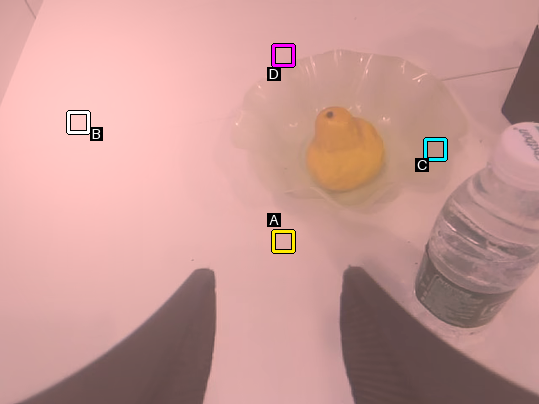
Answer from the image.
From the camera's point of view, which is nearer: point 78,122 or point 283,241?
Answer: Point 283,241.
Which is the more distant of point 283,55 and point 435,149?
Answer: Point 283,55.
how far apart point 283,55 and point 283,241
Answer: About 30.3 centimeters.
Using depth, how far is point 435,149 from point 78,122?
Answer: About 41.8 centimeters.
